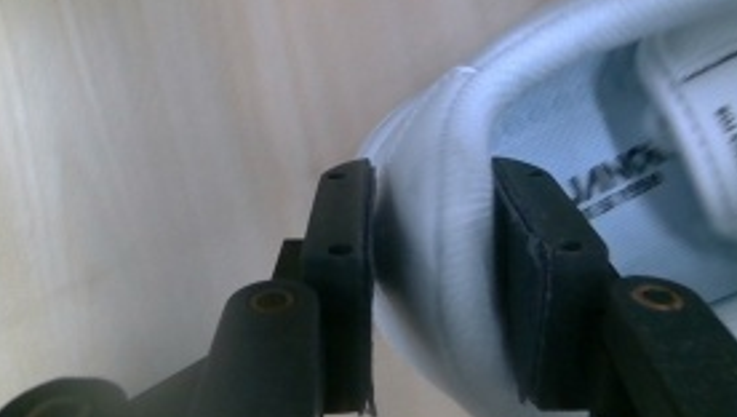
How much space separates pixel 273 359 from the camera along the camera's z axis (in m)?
0.062

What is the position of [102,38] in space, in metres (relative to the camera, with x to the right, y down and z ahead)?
(-0.088, -0.057, 0.191)

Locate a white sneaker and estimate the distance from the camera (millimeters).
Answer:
[671, 185], 161 millimeters

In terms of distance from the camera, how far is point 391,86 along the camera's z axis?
192 mm

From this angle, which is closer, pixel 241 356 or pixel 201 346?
pixel 241 356

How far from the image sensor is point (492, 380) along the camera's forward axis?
9.3cm

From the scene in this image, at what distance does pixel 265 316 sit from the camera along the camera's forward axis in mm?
69

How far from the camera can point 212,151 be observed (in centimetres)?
19.5

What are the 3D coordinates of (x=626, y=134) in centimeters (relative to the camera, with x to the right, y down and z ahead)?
(7.3, -2.1, 16.2)

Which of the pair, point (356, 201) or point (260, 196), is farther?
point (260, 196)

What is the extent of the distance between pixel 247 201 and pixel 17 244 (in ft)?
0.261

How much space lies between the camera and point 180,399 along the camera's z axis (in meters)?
0.064

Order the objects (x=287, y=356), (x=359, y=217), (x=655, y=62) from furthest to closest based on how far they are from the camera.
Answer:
(x=655, y=62), (x=359, y=217), (x=287, y=356)

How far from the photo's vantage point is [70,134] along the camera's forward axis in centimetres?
19.5

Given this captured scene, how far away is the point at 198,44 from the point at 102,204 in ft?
0.207

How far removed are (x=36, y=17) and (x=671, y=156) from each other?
0.204 metres

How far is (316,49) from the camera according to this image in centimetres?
19.1

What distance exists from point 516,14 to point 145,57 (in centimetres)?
12.5
